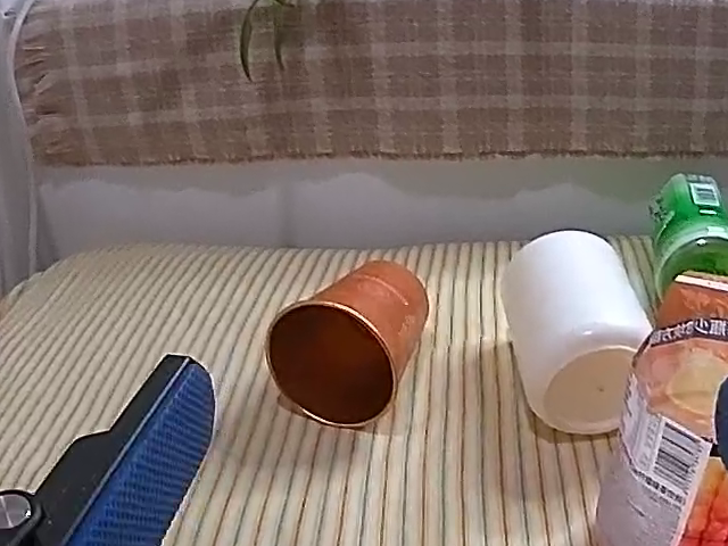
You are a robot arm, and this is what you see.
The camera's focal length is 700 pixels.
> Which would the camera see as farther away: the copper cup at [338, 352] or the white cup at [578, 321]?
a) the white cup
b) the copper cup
b
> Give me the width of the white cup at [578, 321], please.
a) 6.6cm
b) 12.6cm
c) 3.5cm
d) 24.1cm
a
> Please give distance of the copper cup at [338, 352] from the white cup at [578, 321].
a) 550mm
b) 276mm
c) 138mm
c
